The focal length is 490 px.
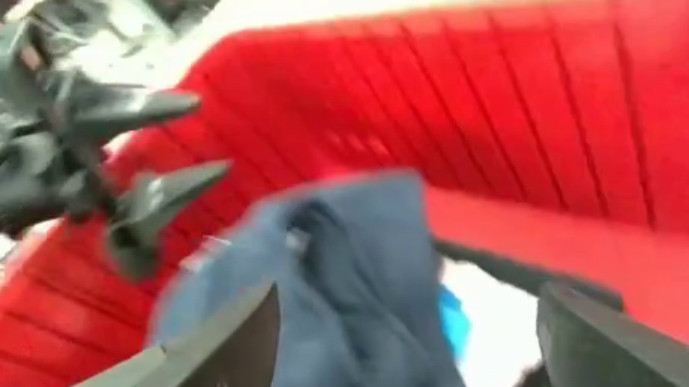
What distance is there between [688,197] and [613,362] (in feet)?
0.775

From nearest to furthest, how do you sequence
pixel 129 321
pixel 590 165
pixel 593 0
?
1. pixel 593 0
2. pixel 590 165
3. pixel 129 321

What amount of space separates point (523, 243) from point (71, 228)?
1.148ft

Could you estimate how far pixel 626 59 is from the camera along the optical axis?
21.5 cm

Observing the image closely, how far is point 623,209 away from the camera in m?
0.302

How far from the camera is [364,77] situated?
1.161ft

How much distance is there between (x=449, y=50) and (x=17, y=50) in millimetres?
247

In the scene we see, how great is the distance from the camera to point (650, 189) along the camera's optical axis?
0.272m

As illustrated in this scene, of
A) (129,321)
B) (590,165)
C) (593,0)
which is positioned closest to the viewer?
(593,0)

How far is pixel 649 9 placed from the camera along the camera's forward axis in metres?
0.192

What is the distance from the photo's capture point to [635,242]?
31.3 centimetres

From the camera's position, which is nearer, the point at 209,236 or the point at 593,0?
the point at 593,0

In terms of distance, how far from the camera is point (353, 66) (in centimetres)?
35.2

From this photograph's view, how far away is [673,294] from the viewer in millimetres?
280

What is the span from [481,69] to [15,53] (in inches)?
10.41

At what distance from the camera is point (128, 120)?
0.325m

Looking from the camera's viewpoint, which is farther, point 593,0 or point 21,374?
point 21,374

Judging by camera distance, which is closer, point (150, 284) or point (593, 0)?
point (593, 0)

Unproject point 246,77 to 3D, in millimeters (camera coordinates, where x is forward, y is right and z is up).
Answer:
(453, -89, 106)

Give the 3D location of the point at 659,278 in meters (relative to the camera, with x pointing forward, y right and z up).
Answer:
(0.291, 0.198, -0.053)

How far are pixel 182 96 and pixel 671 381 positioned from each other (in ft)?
1.092

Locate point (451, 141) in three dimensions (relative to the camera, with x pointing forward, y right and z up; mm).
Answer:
(353, 78, 37)

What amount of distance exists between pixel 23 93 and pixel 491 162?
300 millimetres
